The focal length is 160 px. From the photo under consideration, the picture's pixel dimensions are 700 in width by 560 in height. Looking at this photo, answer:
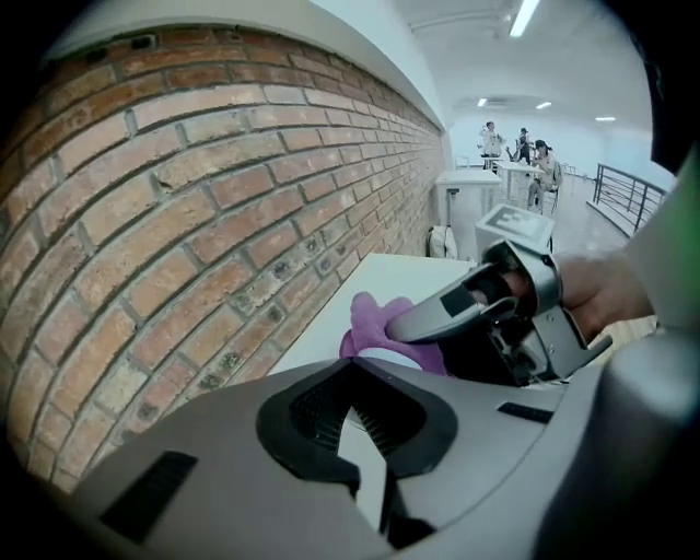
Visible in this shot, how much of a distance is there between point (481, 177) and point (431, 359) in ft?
7.57

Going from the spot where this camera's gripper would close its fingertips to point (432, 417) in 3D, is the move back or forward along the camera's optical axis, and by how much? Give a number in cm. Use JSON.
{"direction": "back", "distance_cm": 6.4}

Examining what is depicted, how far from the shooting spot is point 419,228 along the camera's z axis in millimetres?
1196

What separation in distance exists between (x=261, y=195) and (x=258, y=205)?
2.0 centimetres

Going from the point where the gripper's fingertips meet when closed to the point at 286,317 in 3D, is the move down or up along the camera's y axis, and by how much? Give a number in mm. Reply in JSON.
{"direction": "down", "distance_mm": 32}

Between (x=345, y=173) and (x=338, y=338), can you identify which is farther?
(x=345, y=173)

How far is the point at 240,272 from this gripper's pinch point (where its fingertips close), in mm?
249

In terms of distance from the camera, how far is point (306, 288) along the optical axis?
380mm

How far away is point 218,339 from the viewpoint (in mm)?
230

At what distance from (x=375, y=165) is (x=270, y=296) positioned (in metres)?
0.61

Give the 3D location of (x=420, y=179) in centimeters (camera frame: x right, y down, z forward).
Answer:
(58.9, -79.8, 115.9)

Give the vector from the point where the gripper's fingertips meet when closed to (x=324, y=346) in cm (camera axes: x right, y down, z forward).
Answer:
(-5.9, 9.5, 23.4)

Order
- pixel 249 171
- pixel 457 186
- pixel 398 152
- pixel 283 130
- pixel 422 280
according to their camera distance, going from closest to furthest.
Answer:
1. pixel 249 171
2. pixel 283 130
3. pixel 422 280
4. pixel 398 152
5. pixel 457 186

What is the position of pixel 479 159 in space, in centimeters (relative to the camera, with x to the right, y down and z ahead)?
(299.2, -271.3, 266.6)

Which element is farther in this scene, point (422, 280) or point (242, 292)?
point (422, 280)

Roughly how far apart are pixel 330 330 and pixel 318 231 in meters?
0.24

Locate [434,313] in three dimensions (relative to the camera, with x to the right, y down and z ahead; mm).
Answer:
(68, 27, 119)

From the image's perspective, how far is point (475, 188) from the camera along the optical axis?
1.42 m

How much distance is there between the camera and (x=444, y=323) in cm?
11.1

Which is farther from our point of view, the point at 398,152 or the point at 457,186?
the point at 457,186

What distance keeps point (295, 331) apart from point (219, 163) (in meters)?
0.36

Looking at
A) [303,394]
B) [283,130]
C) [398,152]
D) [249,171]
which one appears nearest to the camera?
[303,394]

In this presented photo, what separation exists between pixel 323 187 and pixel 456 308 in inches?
15.58

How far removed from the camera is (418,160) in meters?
1.09

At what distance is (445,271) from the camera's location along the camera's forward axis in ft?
1.38

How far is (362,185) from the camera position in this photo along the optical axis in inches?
20.46

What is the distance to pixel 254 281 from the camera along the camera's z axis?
0.28 meters
